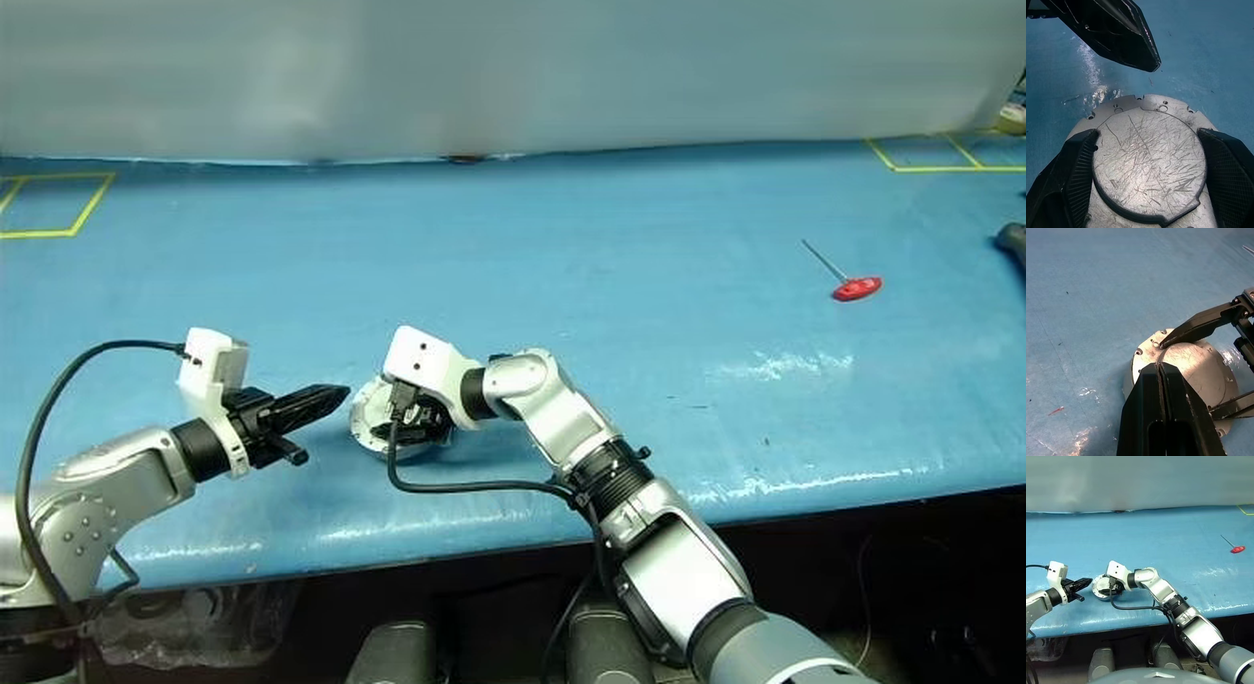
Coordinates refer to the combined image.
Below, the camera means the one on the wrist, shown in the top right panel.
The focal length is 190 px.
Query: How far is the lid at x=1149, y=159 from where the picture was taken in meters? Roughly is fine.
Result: around 0.09 m
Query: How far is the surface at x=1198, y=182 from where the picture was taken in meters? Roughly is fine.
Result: around 0.08 m
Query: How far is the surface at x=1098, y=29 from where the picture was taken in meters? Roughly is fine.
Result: around 0.09 m
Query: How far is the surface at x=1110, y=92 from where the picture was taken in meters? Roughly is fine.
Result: around 0.18 m
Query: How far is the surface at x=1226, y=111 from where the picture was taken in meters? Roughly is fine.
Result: around 0.19 m
